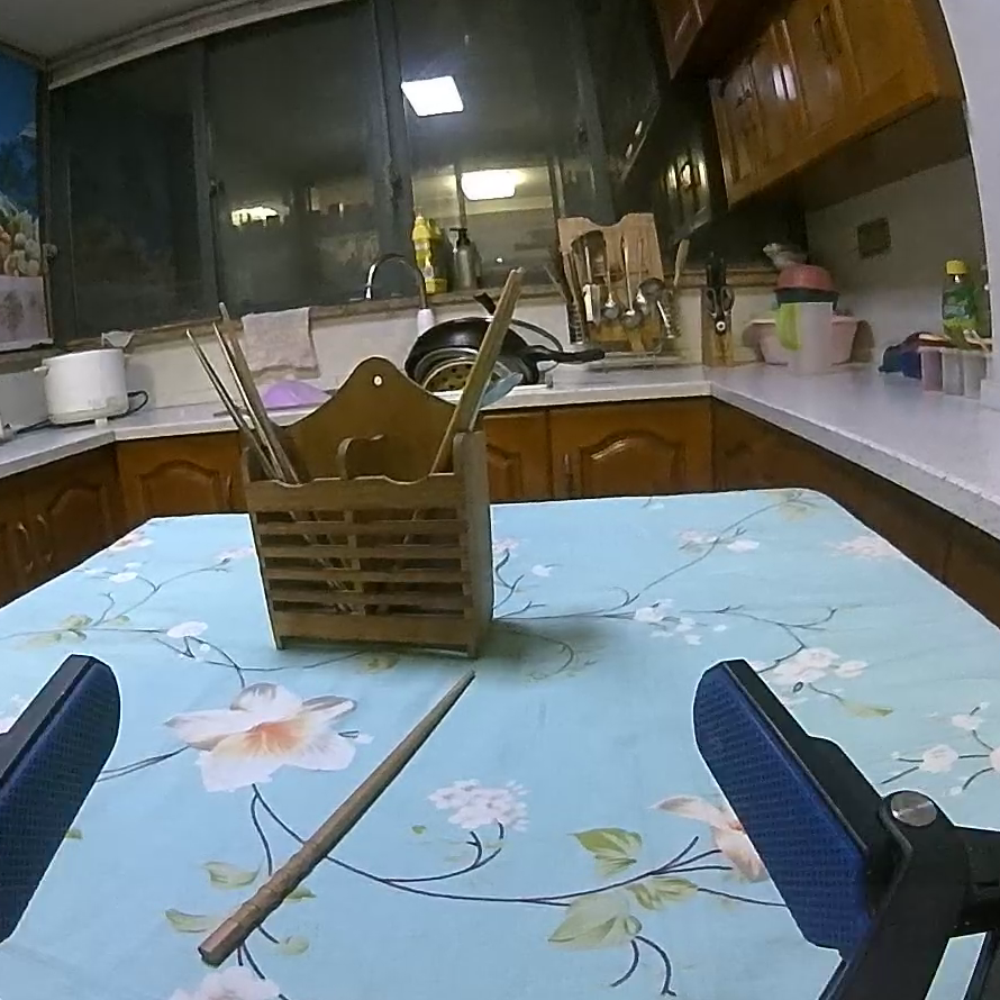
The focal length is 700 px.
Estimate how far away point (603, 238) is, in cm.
168.1
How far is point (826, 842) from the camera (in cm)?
6.0
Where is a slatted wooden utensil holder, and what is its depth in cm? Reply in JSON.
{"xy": [378, 550], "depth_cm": 42.2}
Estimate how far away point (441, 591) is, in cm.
41.9
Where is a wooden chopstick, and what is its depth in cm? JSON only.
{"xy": [334, 828], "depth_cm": 26.3}
